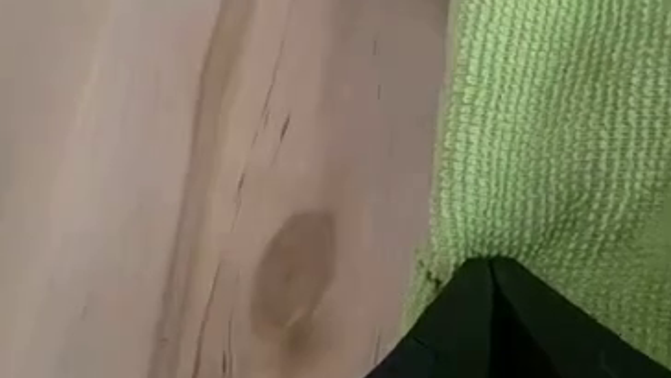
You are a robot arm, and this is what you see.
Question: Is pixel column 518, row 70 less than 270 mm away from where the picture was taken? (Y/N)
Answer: Y.

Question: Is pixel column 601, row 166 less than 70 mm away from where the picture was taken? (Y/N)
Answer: N.

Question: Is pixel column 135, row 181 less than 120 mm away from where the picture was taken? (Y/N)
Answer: N.

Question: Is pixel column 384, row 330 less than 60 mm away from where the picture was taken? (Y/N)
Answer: N.

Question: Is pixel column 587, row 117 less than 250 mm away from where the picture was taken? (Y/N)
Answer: Y.

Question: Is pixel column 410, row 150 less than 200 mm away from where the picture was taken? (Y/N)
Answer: Y.

